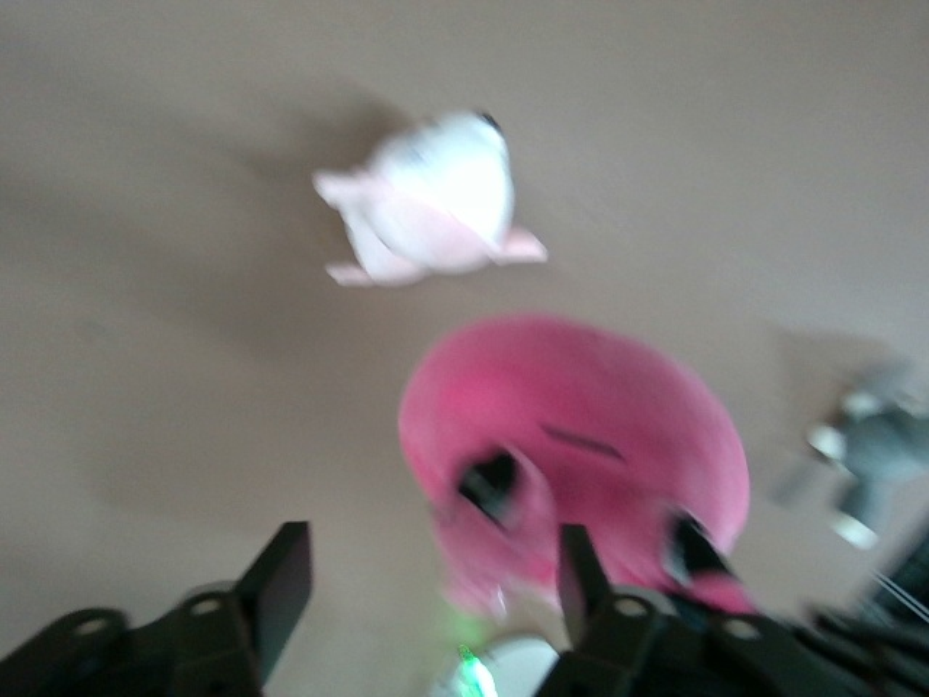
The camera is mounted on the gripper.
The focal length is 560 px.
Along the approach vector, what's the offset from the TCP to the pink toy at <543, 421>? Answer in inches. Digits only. 3.8
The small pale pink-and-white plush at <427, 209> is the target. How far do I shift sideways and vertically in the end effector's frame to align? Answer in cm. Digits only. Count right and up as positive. [-1.8, 13.9]
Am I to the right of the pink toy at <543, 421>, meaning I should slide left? no
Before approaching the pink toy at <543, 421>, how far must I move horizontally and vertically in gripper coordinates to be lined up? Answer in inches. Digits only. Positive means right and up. [1.7, 0.9]
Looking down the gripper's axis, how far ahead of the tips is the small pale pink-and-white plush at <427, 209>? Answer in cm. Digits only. 22.0
